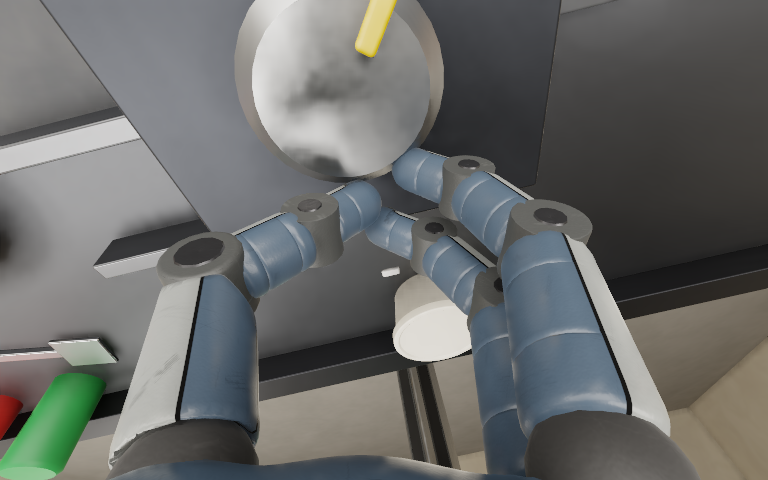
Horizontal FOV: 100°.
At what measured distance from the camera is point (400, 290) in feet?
1.226

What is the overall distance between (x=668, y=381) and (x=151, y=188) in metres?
4.315

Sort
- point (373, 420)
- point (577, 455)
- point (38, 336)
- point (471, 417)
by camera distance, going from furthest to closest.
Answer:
point (471, 417)
point (373, 420)
point (38, 336)
point (577, 455)

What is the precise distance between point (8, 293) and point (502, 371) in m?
0.459

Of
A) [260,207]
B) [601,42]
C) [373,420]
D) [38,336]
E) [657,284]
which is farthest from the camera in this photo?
[373,420]

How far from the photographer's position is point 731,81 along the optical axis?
0.267 metres

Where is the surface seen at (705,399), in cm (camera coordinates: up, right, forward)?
(-171.4, 345.6, 348.2)

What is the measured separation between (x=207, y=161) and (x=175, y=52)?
0.128 ft

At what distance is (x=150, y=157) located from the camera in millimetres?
246

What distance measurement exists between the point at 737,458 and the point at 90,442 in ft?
19.150

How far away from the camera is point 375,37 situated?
84mm

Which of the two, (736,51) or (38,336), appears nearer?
(736,51)

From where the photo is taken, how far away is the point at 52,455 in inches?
13.94

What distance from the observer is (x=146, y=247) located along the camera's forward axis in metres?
0.268

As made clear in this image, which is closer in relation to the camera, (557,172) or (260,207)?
(260,207)

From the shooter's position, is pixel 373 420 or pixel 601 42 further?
pixel 373 420

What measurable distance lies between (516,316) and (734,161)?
0.429m

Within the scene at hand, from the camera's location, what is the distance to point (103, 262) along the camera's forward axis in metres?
0.264

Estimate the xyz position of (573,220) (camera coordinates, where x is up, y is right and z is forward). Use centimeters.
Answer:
(0.4, 4.3, 7.4)

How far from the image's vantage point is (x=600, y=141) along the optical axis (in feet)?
0.945

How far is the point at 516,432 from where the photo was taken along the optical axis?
60 millimetres

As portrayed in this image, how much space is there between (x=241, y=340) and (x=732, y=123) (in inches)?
17.00

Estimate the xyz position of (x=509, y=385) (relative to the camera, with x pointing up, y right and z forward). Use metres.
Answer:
(-0.030, 0.026, 0.067)
